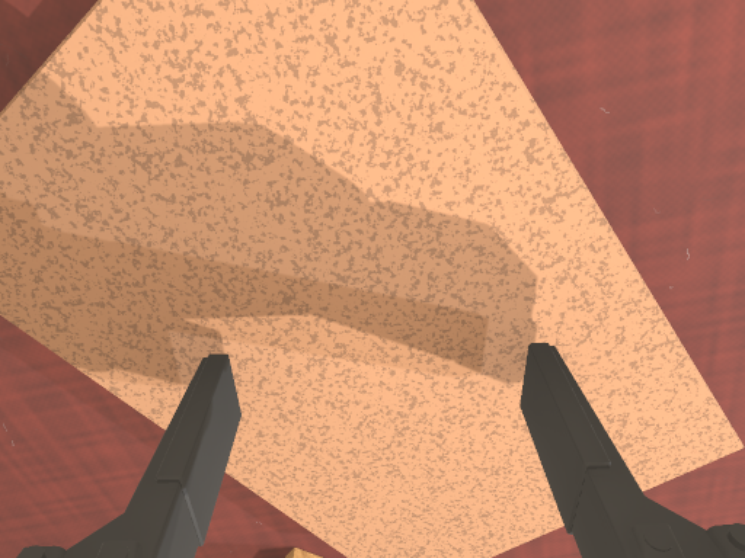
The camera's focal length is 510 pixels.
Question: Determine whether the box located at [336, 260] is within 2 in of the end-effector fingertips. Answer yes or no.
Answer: yes

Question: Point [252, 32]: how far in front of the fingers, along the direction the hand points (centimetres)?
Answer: 0.7 cm.

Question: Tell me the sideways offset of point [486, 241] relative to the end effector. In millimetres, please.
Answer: Maybe 28 mm right.

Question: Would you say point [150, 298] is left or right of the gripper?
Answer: Left, no doubt.

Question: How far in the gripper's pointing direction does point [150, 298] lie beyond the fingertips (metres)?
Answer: Looks like 0.008 m.

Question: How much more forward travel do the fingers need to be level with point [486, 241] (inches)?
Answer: About 0.3 in, forward only.

